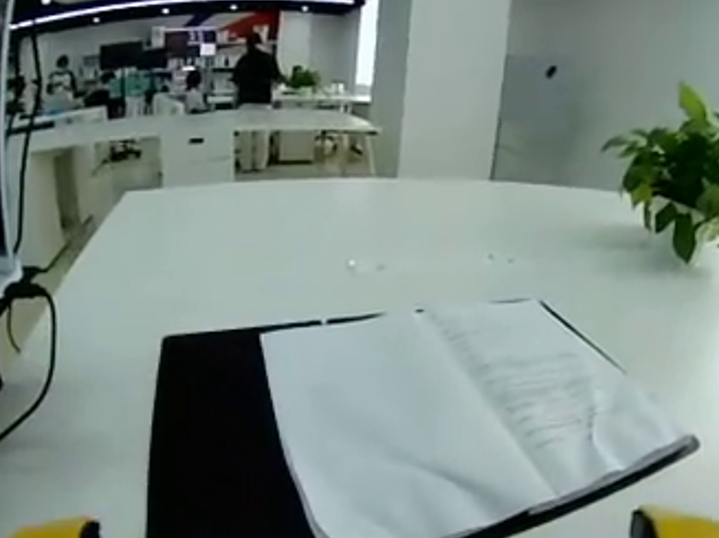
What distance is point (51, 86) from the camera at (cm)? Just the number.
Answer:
460.0
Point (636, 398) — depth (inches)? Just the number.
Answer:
15.7
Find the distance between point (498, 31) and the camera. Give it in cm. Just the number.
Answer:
277.6
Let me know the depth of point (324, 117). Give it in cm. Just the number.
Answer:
291.6
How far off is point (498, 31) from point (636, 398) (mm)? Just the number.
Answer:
3034
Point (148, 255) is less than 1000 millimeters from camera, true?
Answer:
Yes
